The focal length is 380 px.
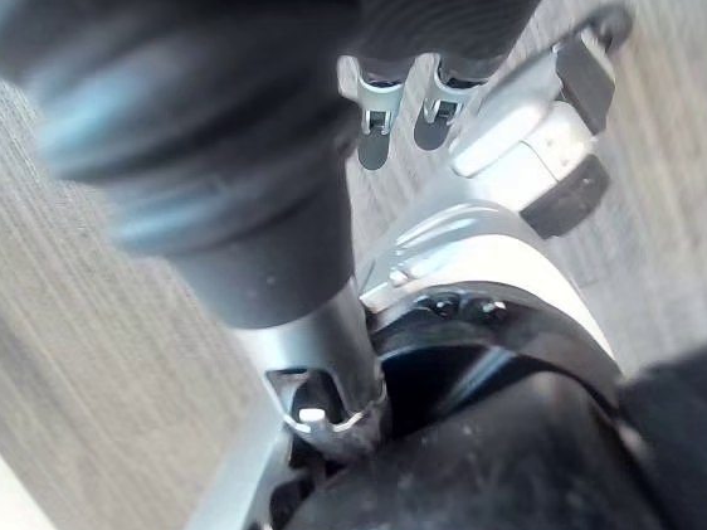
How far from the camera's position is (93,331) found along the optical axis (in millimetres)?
687

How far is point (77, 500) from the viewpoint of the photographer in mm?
825

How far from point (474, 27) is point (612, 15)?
0.523 m

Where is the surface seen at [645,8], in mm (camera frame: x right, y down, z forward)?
(337, -297, 461)

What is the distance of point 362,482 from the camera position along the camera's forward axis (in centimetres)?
6.2

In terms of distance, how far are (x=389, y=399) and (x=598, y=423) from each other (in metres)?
0.037

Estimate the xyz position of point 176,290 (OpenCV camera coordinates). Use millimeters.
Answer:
(-308, 44, 634)

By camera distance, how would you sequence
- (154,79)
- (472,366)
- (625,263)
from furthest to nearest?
1. (625,263)
2. (472,366)
3. (154,79)

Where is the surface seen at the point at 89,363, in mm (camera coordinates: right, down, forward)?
(-524, 195, 709)

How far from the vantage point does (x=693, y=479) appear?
0.160ft

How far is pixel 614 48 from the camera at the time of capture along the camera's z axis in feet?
1.552

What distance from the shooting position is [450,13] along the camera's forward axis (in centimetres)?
8.4

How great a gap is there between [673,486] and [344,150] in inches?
2.57

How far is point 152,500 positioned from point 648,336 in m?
0.964

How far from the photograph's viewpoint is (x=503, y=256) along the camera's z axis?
0.156 metres

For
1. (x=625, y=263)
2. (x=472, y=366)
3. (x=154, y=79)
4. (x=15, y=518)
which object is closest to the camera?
(x=154, y=79)

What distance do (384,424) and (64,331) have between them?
2.796ft

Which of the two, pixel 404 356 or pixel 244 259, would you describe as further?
pixel 404 356

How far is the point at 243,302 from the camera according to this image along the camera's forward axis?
0.065 m

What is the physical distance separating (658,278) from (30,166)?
983 mm

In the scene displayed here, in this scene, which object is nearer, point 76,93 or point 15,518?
point 76,93

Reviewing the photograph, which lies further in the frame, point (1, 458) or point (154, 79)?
point (1, 458)

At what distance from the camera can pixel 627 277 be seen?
20.88 inches
